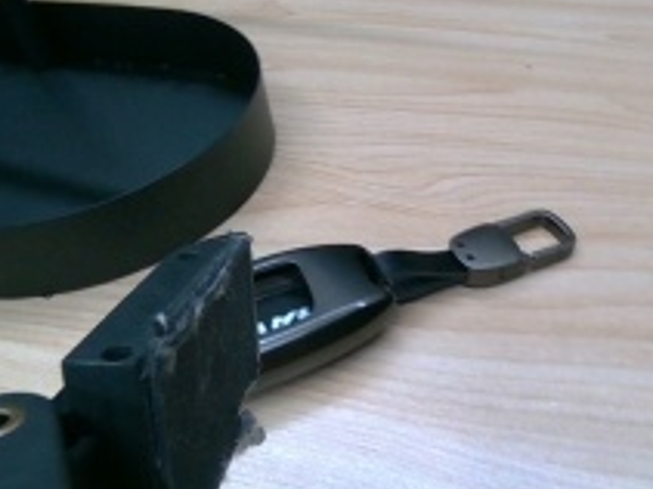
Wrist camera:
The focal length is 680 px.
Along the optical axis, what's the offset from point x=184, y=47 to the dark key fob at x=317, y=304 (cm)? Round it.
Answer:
Approx. -14 centimetres.
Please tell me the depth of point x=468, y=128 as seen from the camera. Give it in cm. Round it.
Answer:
Approx. 28 centimetres.
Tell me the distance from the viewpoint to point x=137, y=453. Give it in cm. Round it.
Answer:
Approx. 7 centimetres.
